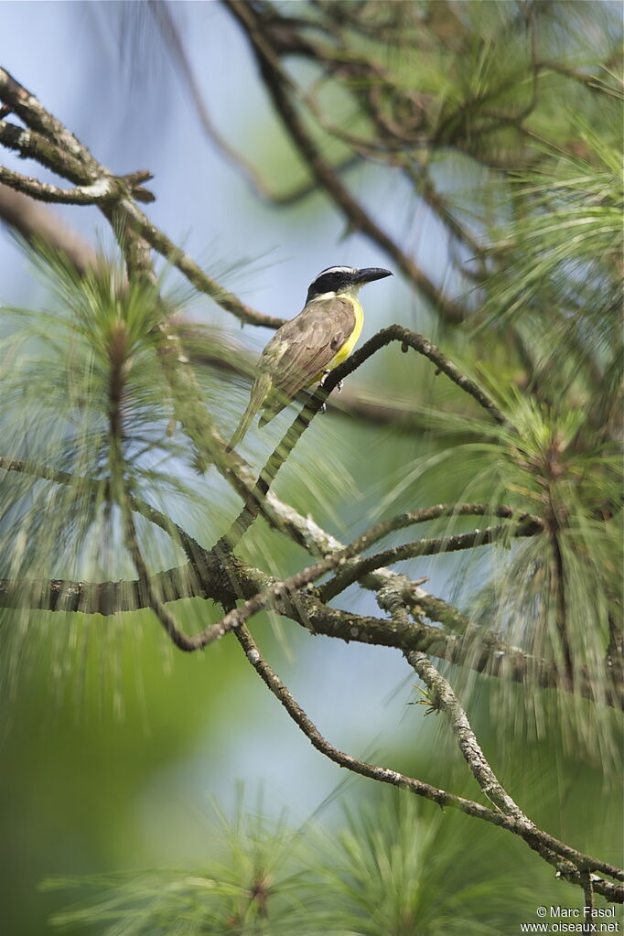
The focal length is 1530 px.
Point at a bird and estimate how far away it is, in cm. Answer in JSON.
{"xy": [307, 343], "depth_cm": 132.8}
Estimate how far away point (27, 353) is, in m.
0.988
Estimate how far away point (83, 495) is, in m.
0.985
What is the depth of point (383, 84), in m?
1.669
